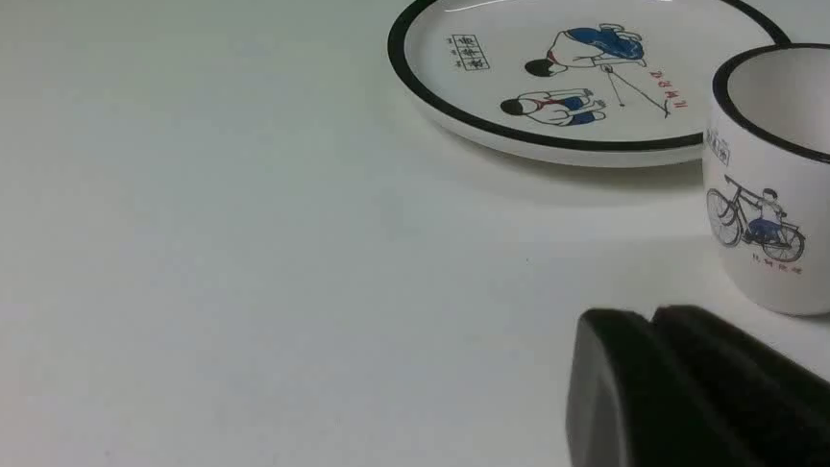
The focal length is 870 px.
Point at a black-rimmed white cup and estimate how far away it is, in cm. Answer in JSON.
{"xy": [813, 182], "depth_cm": 25.5}
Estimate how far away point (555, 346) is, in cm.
29.5
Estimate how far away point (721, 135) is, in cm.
27.3
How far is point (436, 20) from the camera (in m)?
0.47
